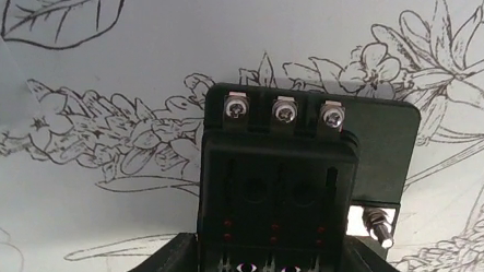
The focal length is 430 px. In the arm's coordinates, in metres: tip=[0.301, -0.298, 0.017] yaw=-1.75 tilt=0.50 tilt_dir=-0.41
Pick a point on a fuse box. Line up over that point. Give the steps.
Fuse box: pixel (273, 207)
Where the gripper would land: (255, 242)
Gap right in the picture ≈ 0.005 m
Gap up in the picture ≈ 0.018 m
Picture right, in the arm's axes = (cos(yaw), sin(yaw)) = (cos(-1.75), sin(-1.75)) = (-0.178, -0.984)
Picture up, in the arm's axes = (-sin(yaw), cos(yaw)) = (0.984, -0.178)
Move = gap right × picture right + gap up × picture up = 0.005 × (-0.178, -0.984) + 0.018 × (0.984, -0.178) = (0.017, -0.008) m
Goal = tip + move = (0.301, -0.298) + (0.017, -0.008) = (0.318, -0.306) m
Distance to move = √(0.017² + (-0.008)²) = 0.019 m
Lined up before the move (within 0.02 m)? 0.019 < 0.02, so yes
